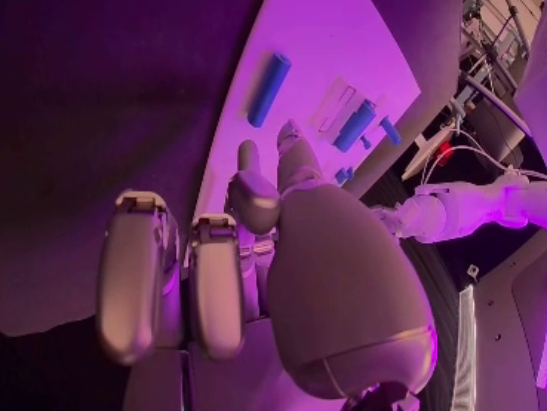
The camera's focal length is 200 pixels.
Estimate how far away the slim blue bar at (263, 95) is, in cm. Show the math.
Real span ≈ 4.8 cm
Edges: (251, 123), (283, 56)
Apparent span = √((283 − 251)² + (123 − 56)²) = 74 px
Distance = focal length × real span / apparent span = 200 × 4.8 / 74 = 13.0 cm
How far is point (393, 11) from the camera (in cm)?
15.1
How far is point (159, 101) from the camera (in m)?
0.110
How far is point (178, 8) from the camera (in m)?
0.078
